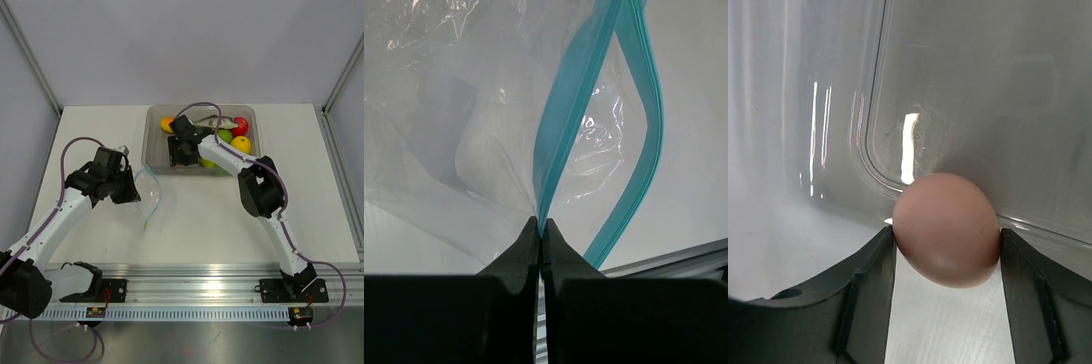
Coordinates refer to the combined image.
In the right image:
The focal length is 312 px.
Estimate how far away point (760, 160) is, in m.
0.190
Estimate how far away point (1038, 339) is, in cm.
8.4
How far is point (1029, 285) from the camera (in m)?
0.093
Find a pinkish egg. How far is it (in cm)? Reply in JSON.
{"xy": [945, 231], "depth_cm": 12.8}
